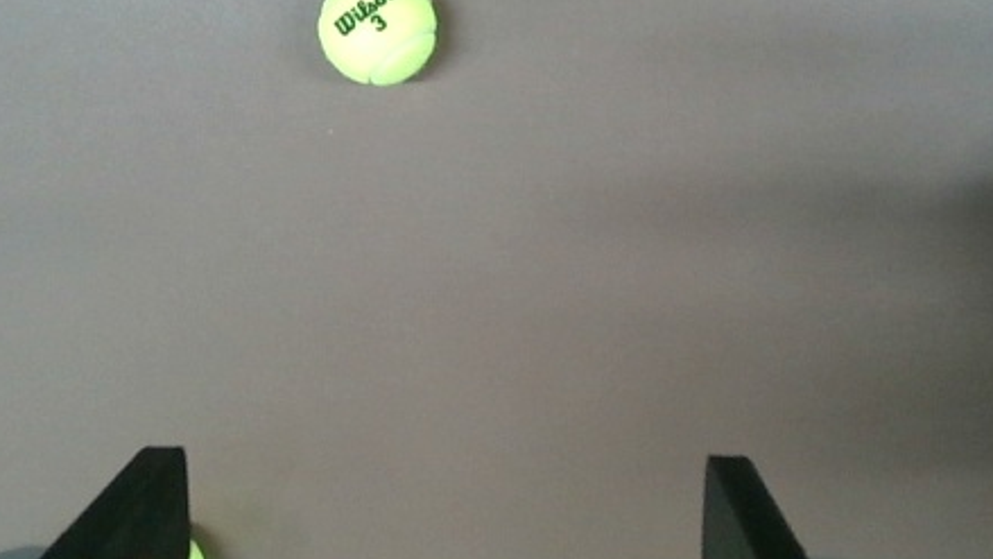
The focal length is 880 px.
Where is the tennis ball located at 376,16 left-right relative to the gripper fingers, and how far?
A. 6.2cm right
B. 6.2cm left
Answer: B
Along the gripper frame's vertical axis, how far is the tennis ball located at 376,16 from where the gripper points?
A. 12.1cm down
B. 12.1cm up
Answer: B
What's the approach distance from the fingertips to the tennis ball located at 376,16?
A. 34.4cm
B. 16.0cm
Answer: A
